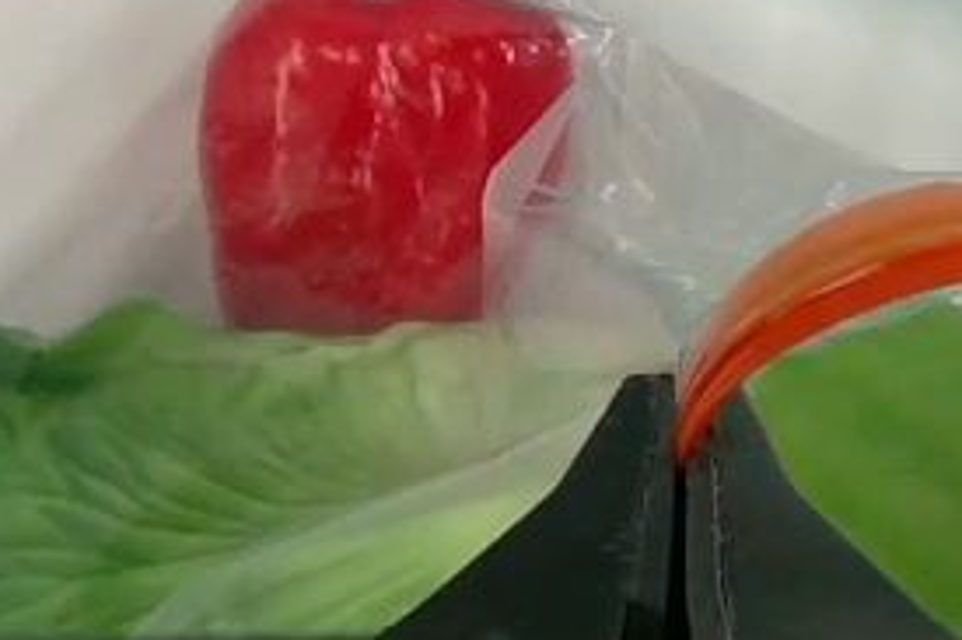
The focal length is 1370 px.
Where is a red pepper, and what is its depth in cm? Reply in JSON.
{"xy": [362, 110], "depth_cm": 28.0}
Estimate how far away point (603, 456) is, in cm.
11.7
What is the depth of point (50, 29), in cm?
30.2
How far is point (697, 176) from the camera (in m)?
0.34
